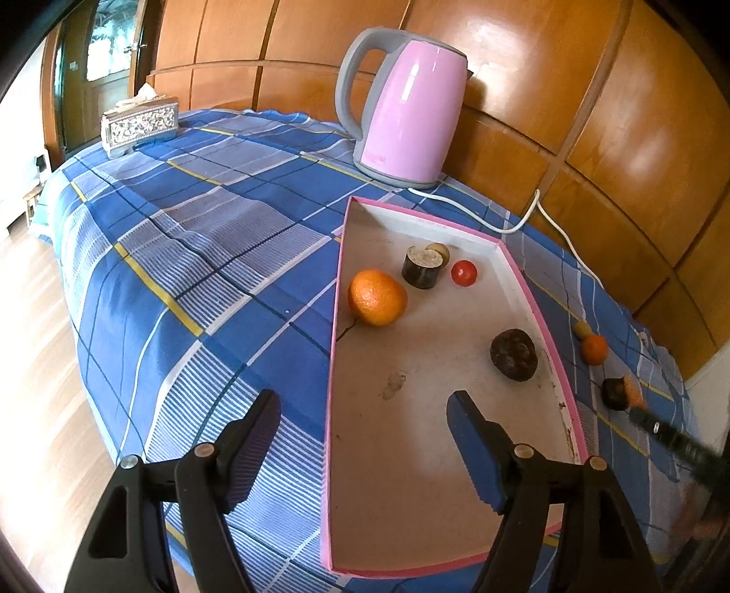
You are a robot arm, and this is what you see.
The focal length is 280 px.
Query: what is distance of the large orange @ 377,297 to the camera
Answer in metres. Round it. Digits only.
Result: 0.17
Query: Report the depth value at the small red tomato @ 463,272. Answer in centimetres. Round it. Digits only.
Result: 24
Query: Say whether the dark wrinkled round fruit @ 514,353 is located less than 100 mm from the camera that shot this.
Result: no
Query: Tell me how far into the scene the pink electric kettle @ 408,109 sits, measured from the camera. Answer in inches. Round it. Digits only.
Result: 12
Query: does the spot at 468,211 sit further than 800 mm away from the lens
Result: no
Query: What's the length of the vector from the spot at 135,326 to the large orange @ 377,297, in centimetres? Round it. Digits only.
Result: 18
